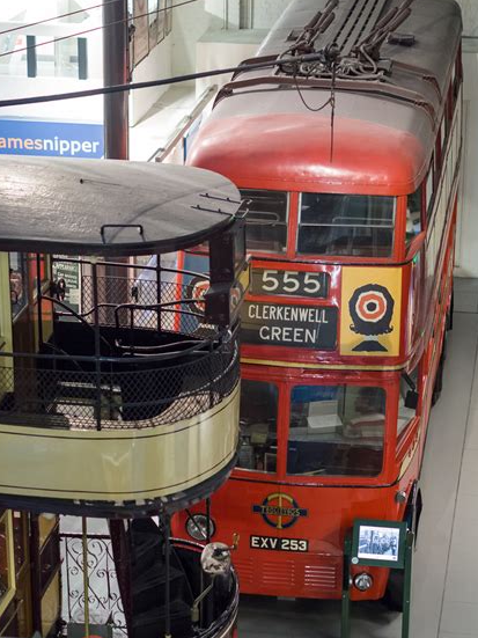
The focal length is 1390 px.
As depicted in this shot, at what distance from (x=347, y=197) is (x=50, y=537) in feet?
10.7

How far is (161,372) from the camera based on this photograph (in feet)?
29.0

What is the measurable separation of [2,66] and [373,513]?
24.5 ft

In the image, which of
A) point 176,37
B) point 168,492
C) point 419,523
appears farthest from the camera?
point 176,37

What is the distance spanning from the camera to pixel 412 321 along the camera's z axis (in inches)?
421

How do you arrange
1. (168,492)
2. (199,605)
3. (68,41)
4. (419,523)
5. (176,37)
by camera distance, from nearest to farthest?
(168,492), (199,605), (419,523), (68,41), (176,37)

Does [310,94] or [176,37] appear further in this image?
[176,37]

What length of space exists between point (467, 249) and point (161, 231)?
1282 centimetres

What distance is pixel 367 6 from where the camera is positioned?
14.3m

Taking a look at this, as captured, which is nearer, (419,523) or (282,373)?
(282,373)

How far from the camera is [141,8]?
17754 millimetres

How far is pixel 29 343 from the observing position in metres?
8.70

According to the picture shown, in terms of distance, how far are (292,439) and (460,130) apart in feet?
23.3

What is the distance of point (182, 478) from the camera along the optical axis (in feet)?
25.9

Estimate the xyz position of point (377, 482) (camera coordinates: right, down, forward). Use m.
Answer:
(1.09, 1.28, 10.94)

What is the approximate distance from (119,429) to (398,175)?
3.62 meters

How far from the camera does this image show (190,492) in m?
7.94

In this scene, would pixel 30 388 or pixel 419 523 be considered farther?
pixel 419 523

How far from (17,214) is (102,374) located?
0.98 metres

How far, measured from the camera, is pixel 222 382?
8258 millimetres

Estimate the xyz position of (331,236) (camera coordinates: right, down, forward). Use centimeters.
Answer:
(69, -61, 1033)

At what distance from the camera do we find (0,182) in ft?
26.8

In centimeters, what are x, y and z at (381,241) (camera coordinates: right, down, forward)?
(105, -57, 1030)
